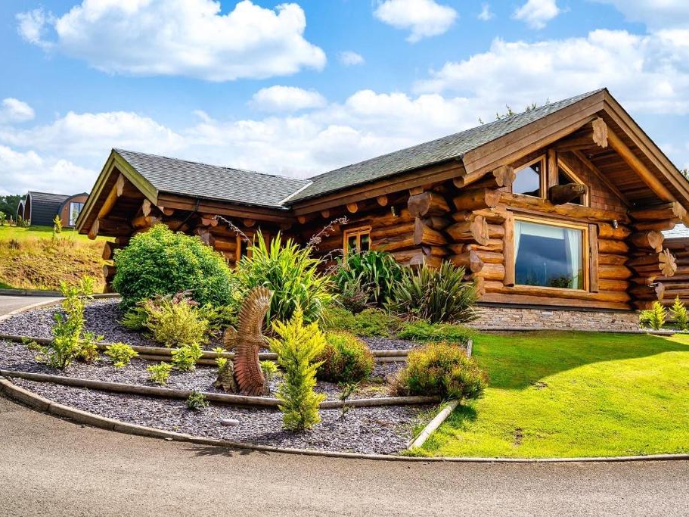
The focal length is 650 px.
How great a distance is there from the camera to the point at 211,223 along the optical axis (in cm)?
1631

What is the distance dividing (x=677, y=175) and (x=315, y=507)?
14329mm

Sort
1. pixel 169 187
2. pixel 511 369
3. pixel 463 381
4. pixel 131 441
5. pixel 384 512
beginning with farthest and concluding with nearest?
pixel 169 187 > pixel 511 369 > pixel 463 381 > pixel 131 441 > pixel 384 512

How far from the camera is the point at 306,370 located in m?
6.93

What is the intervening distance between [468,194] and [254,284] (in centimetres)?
498

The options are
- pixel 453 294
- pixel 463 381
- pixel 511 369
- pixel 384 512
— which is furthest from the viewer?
pixel 453 294

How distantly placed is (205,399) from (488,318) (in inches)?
307

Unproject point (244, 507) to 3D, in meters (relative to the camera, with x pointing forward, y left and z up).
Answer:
(4.79, 0.74, -1.84)

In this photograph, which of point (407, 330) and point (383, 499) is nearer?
point (383, 499)

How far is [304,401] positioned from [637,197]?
43.3 ft

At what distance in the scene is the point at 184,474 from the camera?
5481 mm

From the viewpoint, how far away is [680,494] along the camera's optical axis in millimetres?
5672

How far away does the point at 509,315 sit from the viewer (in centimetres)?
1436

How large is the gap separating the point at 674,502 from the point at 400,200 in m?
9.91

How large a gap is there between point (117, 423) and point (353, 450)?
2462 millimetres

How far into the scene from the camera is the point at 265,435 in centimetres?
687

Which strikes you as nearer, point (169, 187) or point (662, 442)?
point (662, 442)

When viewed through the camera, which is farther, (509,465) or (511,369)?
(511,369)

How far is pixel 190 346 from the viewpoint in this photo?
991 centimetres

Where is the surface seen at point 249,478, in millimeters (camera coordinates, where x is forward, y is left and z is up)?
(5530, 804, -1875)

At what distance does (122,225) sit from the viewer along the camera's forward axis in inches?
774

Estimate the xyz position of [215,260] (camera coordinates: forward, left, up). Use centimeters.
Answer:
(1220, 242, -3)

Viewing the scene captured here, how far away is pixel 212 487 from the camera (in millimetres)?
5220
